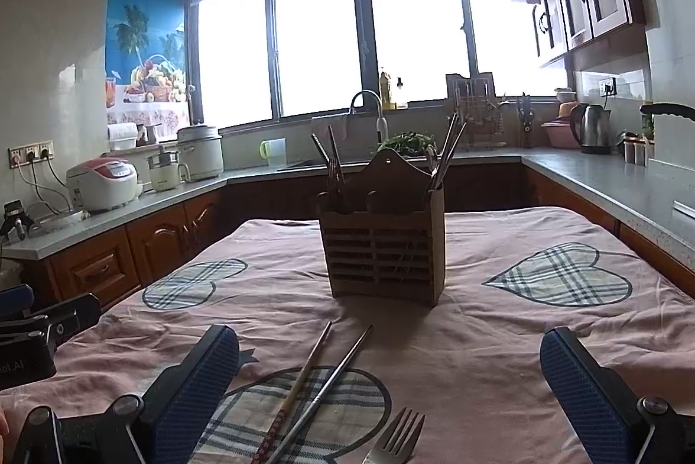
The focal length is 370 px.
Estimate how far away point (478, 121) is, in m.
1.830
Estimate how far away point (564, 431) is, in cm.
20.4
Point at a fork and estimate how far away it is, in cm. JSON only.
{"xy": [394, 447], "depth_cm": 22.4}
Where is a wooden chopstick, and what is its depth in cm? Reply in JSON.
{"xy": [282, 415], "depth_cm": 25.5}
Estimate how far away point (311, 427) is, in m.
0.249
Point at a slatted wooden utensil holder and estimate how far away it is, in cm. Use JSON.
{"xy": [384, 247], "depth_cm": 43.6}
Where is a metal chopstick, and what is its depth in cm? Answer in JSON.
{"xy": [312, 407], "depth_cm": 26.8}
